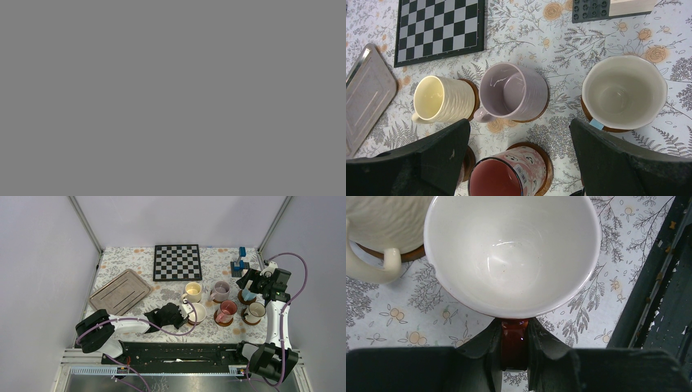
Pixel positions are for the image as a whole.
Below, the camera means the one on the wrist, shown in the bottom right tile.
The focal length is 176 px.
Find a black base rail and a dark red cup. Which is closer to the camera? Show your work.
Black base rail: at (664, 298), depth: about 20.6 cm
Dark red cup: at (512, 253), depth: about 15.6 cm
Depths: 15.6 < 20.6
Closer to the camera: dark red cup
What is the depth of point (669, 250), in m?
0.222
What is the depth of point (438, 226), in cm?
11.4
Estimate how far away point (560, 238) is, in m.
0.137
